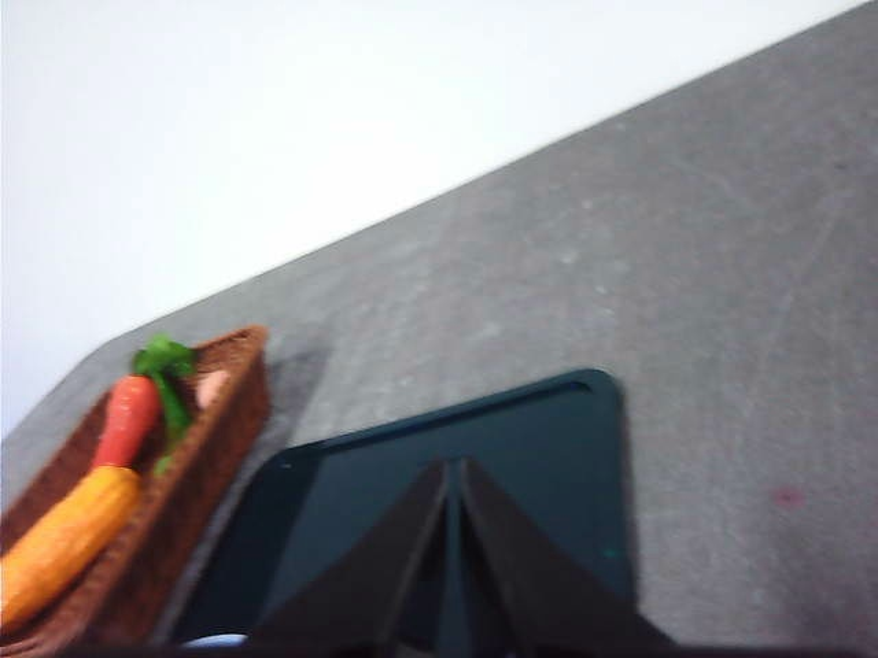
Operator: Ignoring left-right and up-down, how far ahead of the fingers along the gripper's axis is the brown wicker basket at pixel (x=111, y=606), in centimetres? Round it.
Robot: Close to 16 centimetres.
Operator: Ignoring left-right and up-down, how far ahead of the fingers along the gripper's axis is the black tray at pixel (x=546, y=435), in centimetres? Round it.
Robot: Close to 19 centimetres.
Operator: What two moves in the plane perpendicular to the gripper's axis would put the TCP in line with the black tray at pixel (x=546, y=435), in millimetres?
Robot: Shift 52 millimetres right and 105 millimetres down.
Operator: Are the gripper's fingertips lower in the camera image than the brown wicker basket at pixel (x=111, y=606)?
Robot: No.
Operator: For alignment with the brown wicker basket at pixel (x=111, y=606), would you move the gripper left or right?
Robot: Left.
